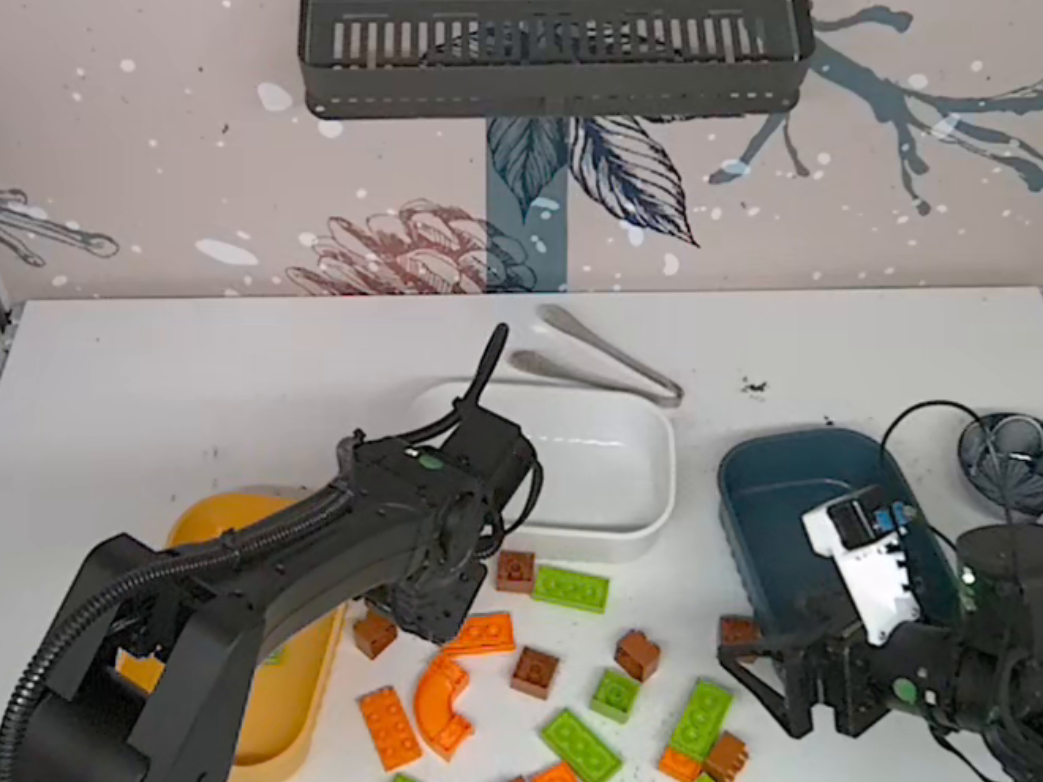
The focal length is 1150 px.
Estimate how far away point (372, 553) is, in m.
0.651
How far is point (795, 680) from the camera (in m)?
0.716
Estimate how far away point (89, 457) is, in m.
1.126
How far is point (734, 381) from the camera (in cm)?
118.5
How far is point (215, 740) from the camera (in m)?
0.534
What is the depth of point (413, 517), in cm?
67.2
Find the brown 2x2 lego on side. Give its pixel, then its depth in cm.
(634, 654), 95.1 cm
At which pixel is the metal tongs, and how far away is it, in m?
(587, 354), 1.214 m
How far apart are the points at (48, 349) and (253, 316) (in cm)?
22.0
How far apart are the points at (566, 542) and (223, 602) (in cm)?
51.3
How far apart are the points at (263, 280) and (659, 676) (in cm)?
62.0
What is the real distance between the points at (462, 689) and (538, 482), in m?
0.225
